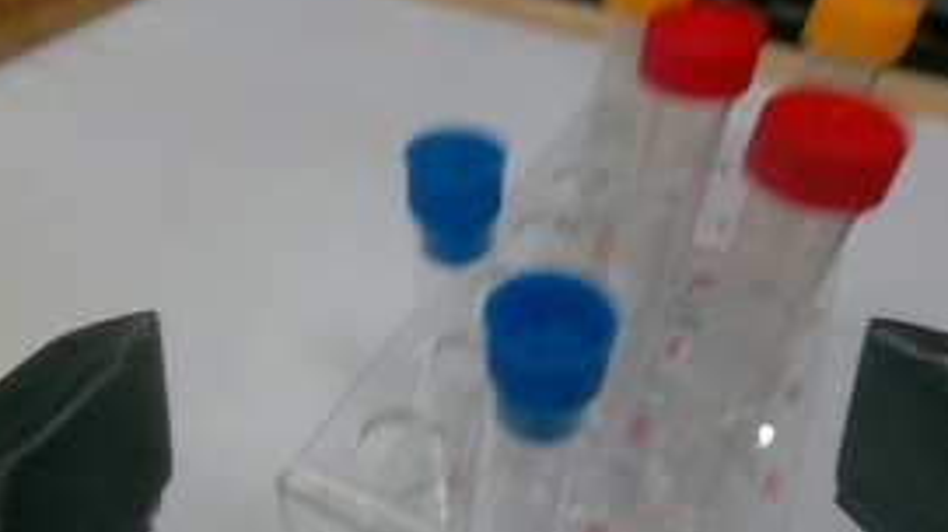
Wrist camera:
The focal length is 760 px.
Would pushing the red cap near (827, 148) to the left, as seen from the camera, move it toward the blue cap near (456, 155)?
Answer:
Yes.
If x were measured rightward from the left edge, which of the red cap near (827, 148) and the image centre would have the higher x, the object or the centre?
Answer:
The object.
